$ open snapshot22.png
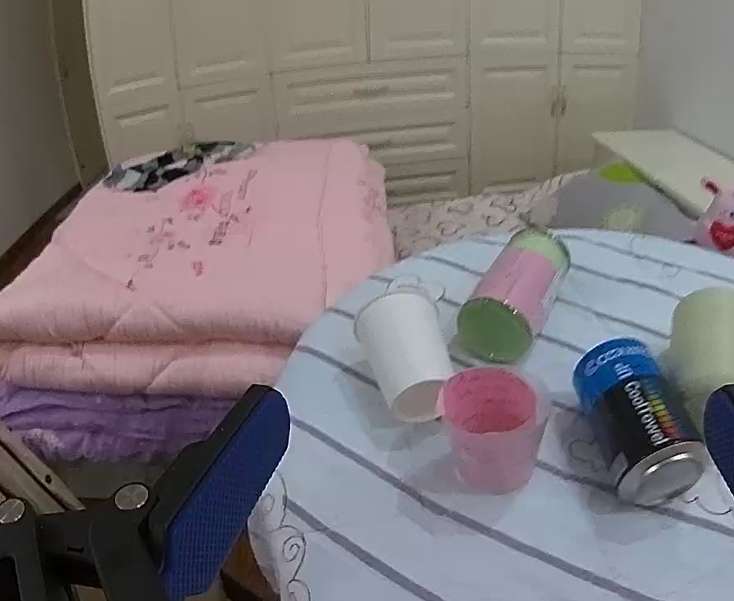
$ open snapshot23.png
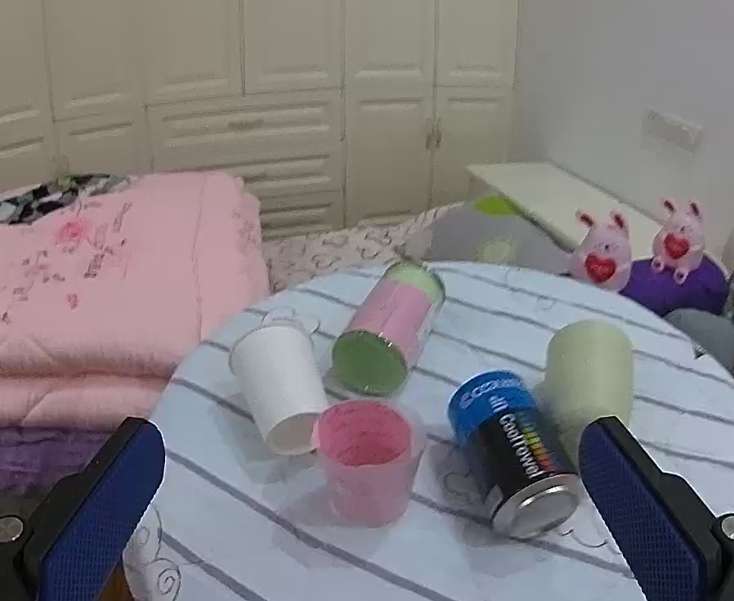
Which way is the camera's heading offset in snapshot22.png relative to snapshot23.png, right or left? left
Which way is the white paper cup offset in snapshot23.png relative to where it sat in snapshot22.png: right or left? left
